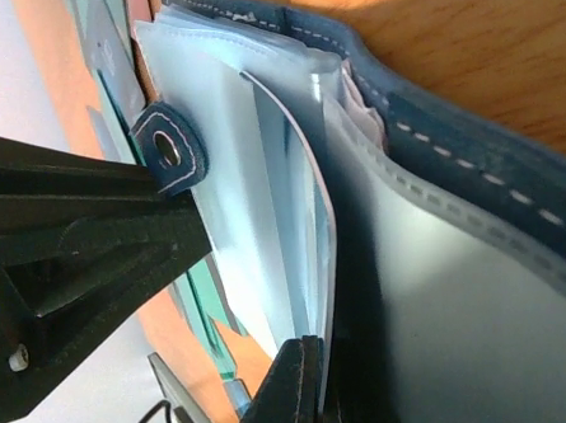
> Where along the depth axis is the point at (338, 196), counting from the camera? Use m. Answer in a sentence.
Looking through the camera, the point at (338, 196) is about 0.078 metres away.
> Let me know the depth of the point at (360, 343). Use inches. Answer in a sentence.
The point at (360, 343) is at a depth of 3.5 inches.
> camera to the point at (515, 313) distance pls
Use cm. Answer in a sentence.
Seen from the camera, the point at (515, 313) lies at a depth of 5.6 centimetres.
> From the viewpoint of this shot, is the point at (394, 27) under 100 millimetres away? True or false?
true
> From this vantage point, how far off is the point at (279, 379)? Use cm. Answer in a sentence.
The camera is separated from the point at (279, 379) by 7.6 centimetres.
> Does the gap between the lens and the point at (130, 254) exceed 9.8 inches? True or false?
false
